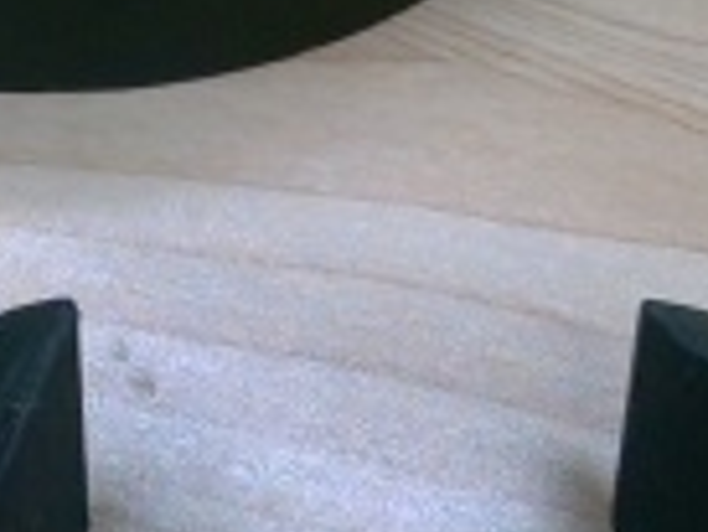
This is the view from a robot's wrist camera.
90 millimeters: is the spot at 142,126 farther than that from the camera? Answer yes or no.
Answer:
Yes
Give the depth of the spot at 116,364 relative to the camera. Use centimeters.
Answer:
11.4 centimeters
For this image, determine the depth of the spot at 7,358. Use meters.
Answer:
0.082 meters
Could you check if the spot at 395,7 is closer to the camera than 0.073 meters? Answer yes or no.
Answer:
No
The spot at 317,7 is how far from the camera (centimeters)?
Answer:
13.3 centimeters
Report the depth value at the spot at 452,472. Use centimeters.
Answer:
11.0 centimeters
